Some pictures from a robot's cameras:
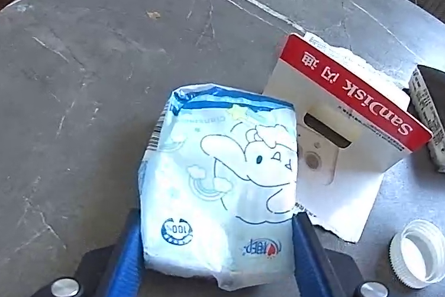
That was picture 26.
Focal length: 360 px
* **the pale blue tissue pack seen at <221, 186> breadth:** 0.055 m
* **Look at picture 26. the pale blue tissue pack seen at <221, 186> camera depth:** 0.123 m
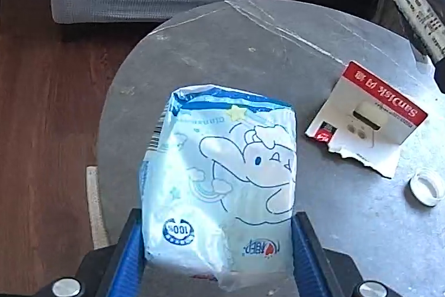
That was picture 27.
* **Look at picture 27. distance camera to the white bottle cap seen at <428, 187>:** 0.245 m
